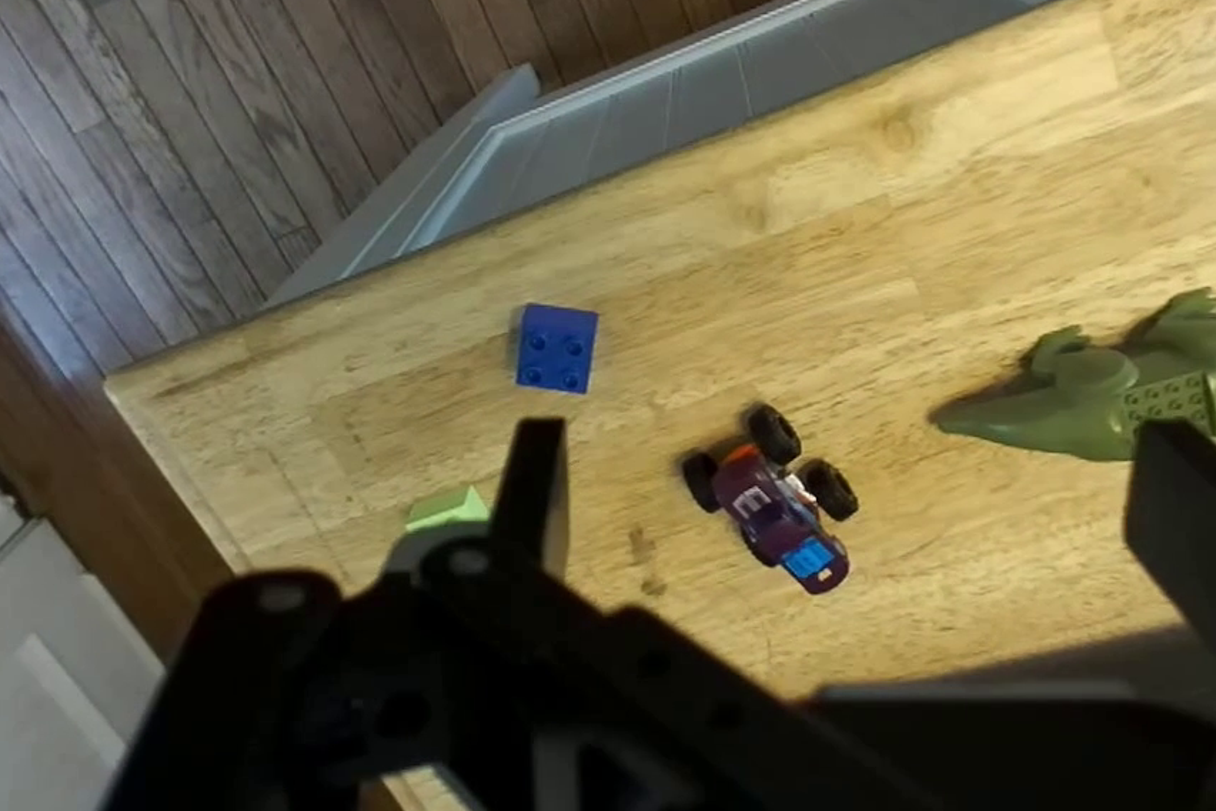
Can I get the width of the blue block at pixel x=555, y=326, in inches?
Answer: About 1.2 inches.
